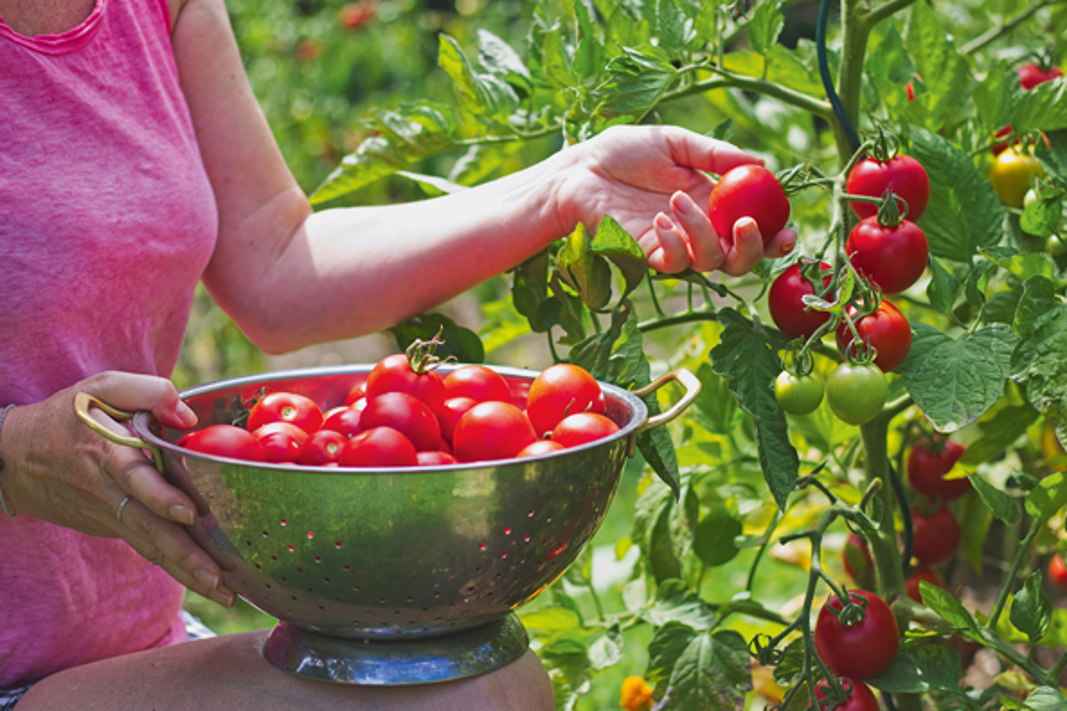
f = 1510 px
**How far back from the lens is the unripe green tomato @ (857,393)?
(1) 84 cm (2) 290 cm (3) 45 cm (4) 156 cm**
1

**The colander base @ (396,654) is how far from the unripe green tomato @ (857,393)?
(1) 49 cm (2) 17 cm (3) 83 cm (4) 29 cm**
4

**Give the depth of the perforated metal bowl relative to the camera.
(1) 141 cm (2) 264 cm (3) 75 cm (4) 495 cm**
3

